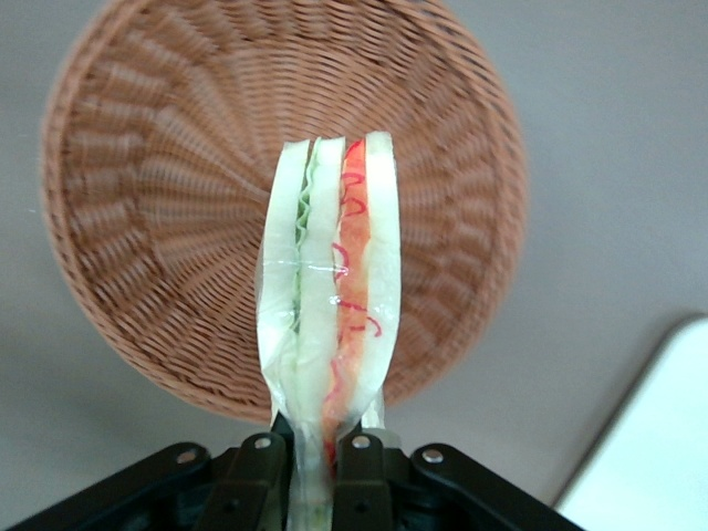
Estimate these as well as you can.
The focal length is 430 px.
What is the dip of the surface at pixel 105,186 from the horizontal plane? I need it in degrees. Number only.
60

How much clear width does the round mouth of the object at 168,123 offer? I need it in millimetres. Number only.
276

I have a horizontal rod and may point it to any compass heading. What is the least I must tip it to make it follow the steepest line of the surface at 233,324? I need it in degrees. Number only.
8

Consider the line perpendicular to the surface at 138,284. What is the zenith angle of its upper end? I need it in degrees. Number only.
59

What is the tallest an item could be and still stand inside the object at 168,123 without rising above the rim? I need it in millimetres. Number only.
49

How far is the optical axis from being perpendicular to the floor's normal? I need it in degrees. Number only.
74

